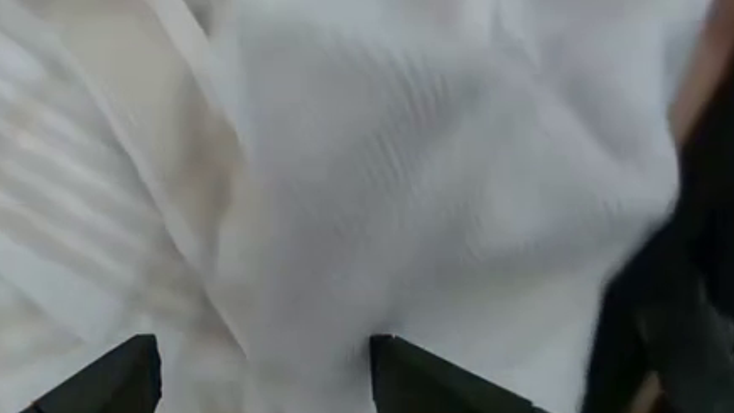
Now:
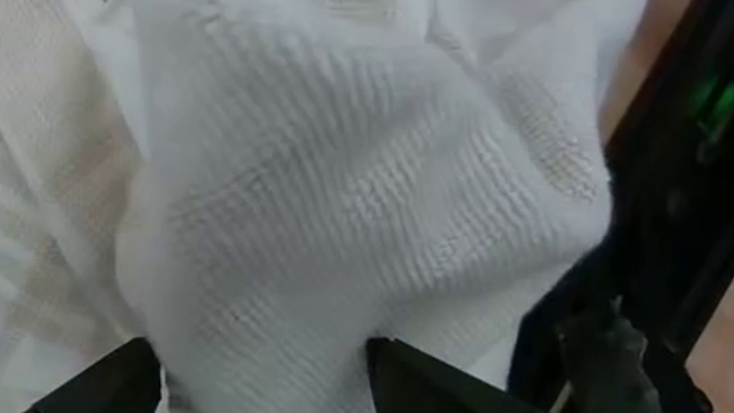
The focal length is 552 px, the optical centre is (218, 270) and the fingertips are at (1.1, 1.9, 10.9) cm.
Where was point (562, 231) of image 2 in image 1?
[628, 202]
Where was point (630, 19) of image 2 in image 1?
[697, 15]
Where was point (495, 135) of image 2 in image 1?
[555, 119]
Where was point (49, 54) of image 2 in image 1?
[163, 80]
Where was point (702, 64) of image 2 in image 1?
out of view
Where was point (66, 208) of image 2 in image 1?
[178, 205]
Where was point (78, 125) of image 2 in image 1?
[188, 137]
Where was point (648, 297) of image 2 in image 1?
[733, 288]
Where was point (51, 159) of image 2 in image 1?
[166, 166]
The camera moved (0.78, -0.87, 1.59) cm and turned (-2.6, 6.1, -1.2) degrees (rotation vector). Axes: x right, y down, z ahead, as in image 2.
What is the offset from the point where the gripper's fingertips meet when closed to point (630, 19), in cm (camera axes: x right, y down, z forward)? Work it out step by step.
In image 1: (697, 15)
Lens distortion: small
Corrected for the turn = (697, 15) rotated by (2.6, -6.1, 1.2) degrees = (616, 15)
Shift in x = 616 - 630 = -14 px
Pixels from centre = 616 - 218 = 398 px
Depth = (focal length * move right - pixels from centre * move ahead) / shift = (552 * 0.78 - 398 * 1.59) / (-14) = (430.56 - 632.82) / (-14) = -202.26 / (-14) = 14.4 cm
Right of the camera ≈ 10.9 cm
Down from the camera ≈ -6.6 cm
Offset = (right, down, depth) - fingertips = (10.9, -6.6, 14.4) - (1.1, 1.9, 10.9) = (9.8, -8.5, 3.5) cm
Between the fingers? no
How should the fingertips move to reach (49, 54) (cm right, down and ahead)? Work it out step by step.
In image 1: (163, 80)
Lens distortion: small
Corrected for the turn = (163, 80) rotated by (2.6, -6.1, 1.2) degrees = (106, 46)
Shift in x = 106 - 49 = 57 px
Pixels from centre = 106 - 218 = -112 px
Depth = (focal length * move right - pixels from centre * move ahead) / shift = (552 * 0.78 - (-112) * 1.59) / 57 = (430.56 - (-178.08)) / 57 = 608.64 / 57 = 10.7 cm
Right of the camera = (x - centre x) * depth / focal length = (49 - 218) * 10.7 / 552 = -3.3 cm
Down from the camera = (y - centre y) * depth / focal length = (54 - 270) * 10.7 / 552 = -4.2 cm
Offset = (right, down, depth) - fingertips = (-3.3, -4.2, 10.7) - (1.1, 1.9, 10.9) = (-4.4, -6.1, -0.2) cm
Between the fingers? no
